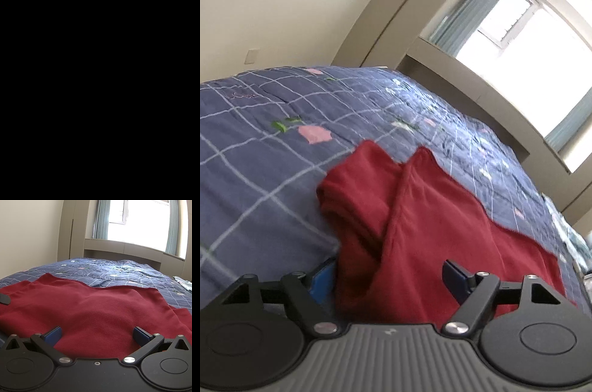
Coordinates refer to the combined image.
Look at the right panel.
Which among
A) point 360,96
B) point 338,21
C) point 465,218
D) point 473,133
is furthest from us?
point 338,21

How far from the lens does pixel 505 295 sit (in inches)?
3.60

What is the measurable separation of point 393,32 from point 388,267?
1.955 metres

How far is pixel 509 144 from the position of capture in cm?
182.6

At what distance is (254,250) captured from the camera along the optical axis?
0.397 feet

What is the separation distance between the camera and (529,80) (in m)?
1.882

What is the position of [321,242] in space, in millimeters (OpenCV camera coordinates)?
(-55, 34, 156)

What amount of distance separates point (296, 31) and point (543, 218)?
167.0 cm

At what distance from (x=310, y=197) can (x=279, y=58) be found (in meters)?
1.445

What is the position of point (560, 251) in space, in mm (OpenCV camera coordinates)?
(528, 169, 555)

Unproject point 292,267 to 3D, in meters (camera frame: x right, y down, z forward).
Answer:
(-0.068, 0.046, 0.130)

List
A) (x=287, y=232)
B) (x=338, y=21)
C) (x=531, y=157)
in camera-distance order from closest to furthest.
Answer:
(x=287, y=232) < (x=338, y=21) < (x=531, y=157)

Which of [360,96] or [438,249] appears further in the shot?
[360,96]

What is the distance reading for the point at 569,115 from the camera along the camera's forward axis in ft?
5.824

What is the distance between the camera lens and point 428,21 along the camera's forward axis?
1.388 m

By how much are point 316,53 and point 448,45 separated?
1.258m

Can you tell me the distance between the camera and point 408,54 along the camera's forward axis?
1.593 meters

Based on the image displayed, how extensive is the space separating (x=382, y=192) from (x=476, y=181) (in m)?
0.356

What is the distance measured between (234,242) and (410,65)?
6.817ft

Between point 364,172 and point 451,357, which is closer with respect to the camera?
point 451,357

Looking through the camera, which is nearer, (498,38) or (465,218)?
(465,218)

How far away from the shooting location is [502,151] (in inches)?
43.31

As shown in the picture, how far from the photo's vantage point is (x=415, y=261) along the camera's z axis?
17.3cm
